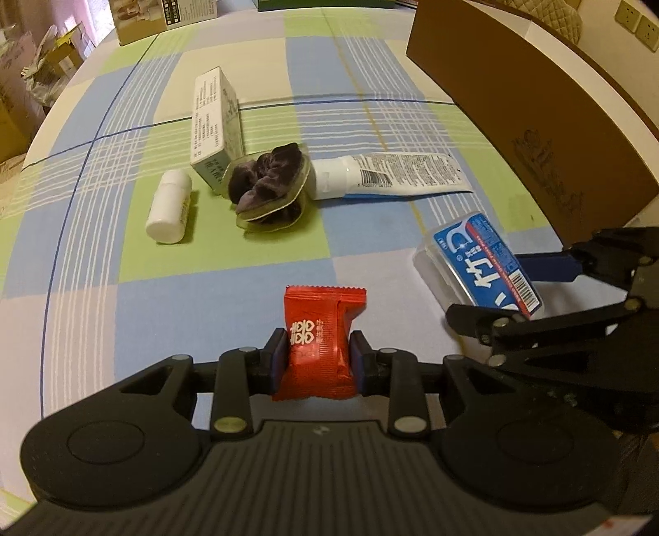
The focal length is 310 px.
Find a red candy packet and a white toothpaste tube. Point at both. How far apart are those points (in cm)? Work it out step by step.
Red candy packet: at (321, 330), depth ~ 14.4 cm
White toothpaste tube: at (391, 177), depth ~ 21.4 cm
Difference across the image ~ 10.6 cm
Depth difference = 21.4 - 14.4 = 7.0 cm
Total distance = sqrt(difference across the image**2 + depth difference**2) = sqrt(10.6**2 + 7.0**2) = 12.7 cm
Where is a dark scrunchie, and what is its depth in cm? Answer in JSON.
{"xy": [268, 190], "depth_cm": 17.0}
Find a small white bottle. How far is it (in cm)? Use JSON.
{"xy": [169, 208], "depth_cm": 17.8}
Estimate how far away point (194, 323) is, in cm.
17.1
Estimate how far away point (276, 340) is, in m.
0.13
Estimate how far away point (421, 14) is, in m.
0.27
